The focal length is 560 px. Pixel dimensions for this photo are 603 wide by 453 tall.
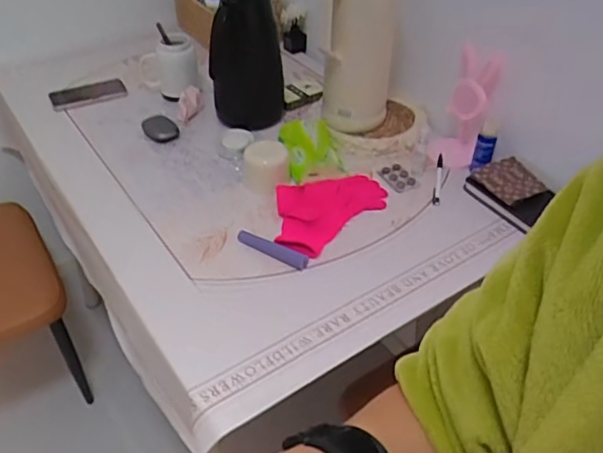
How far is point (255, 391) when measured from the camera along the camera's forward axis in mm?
708

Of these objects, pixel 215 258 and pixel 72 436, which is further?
pixel 72 436

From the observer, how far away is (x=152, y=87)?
1.253m

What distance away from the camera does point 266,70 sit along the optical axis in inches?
45.24

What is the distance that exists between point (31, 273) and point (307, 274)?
703 mm

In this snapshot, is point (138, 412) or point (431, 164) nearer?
point (431, 164)

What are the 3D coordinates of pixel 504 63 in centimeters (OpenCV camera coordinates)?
(30.3, -24.3, 84.7)

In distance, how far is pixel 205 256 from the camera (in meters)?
0.894

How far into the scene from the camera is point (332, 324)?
0.784 m

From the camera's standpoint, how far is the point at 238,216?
962mm

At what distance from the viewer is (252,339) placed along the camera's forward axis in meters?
0.815

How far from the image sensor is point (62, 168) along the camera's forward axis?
104.1cm

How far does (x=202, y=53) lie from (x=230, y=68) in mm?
246

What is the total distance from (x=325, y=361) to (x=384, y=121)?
57.6 centimetres

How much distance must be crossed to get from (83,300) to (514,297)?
1640 mm

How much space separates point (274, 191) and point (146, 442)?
1.089 m

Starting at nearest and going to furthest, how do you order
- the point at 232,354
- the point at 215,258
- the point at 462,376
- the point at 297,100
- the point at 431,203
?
1. the point at 462,376
2. the point at 232,354
3. the point at 215,258
4. the point at 431,203
5. the point at 297,100

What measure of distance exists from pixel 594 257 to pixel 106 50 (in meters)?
1.300

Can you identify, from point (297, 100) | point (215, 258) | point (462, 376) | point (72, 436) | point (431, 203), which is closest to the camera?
point (462, 376)

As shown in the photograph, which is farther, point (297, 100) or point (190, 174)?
point (297, 100)

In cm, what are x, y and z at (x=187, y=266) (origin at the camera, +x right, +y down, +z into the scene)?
(-17.8, 6.3, 87.9)

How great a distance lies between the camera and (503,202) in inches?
37.06

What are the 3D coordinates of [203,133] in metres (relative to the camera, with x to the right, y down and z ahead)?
(-0.202, -0.191, 1.152)
